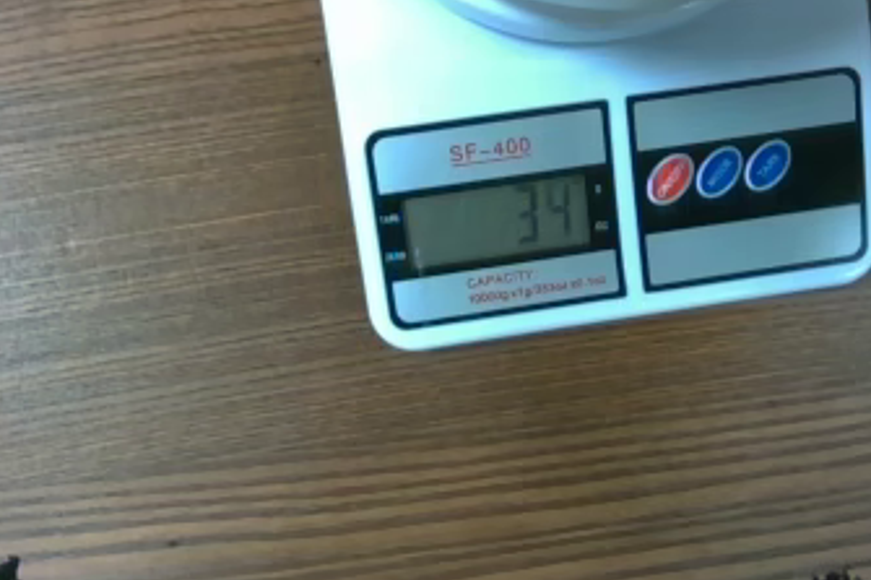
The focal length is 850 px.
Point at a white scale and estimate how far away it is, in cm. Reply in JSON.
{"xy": [627, 178], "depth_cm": 23.7}
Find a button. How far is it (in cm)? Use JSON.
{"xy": [770, 159], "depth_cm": 23.9}
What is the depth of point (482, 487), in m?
0.261
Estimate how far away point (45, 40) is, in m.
0.245
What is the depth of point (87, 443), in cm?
25.3
